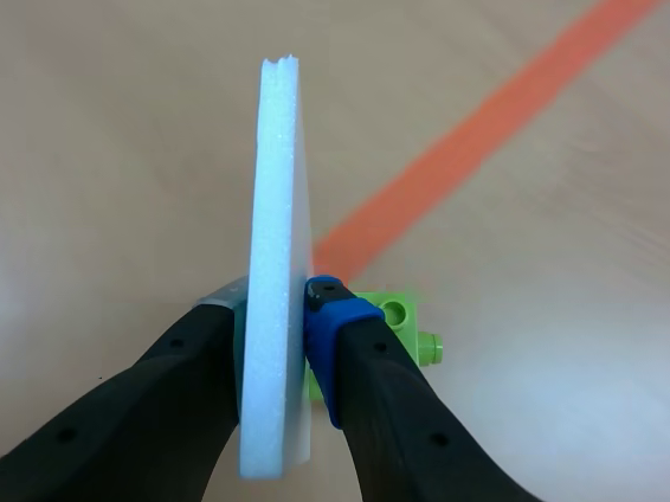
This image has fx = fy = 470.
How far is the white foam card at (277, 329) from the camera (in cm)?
9.4
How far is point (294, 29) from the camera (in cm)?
24.8
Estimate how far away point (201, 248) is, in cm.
19.5
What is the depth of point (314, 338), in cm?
11.0
